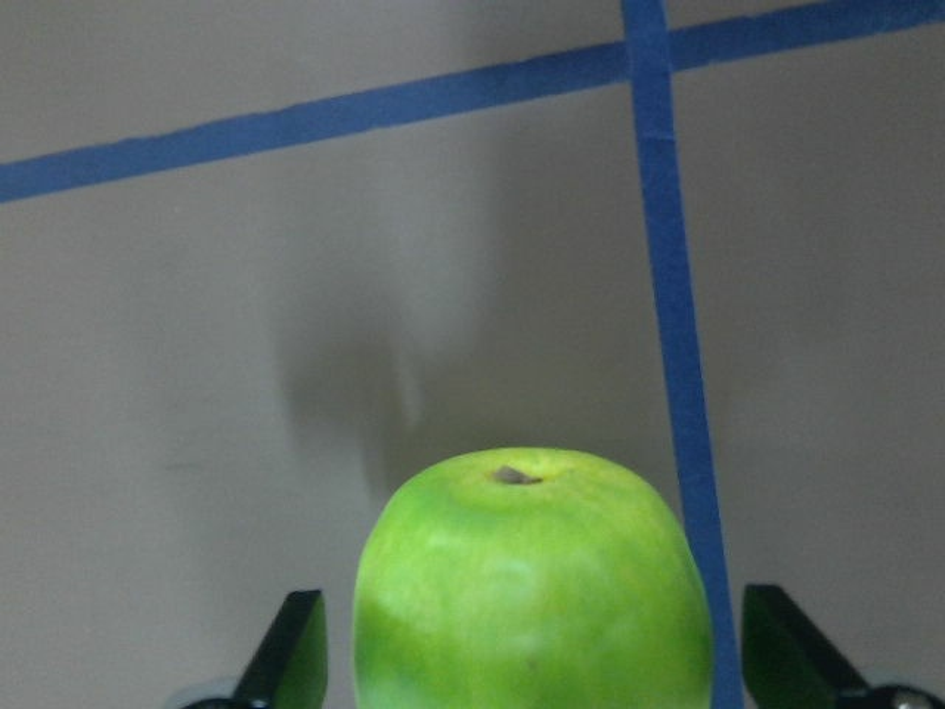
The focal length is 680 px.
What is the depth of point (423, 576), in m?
0.157
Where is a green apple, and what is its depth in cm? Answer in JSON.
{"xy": [529, 579], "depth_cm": 15.0}
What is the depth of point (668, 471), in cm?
20.4
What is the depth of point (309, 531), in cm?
20.7
